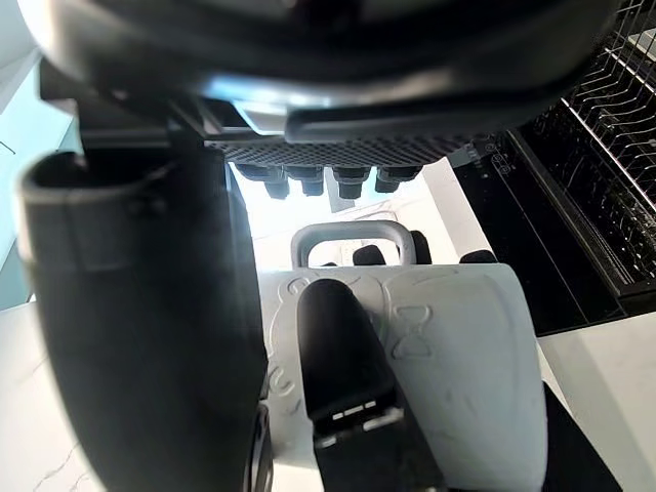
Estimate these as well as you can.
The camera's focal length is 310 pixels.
The surface at (315, 344) is how far from the surface at (437, 442), in metres? -> ~0.034 m
If you measured straight from the surface at (536, 441) to the surface at (332, 227) with a ruler, what would you get, in metres? -> ~0.117 m
Of the surface at (176, 173) and the surface at (536, 441), which sits deeper in the scene? -> The surface at (536, 441)
In this image, is the surface at (332, 227) over 0.4 m away from the camera? -> No
Compute the depth of the surface at (320, 154) in camera coordinates. (in metres) -> ~0.079 m
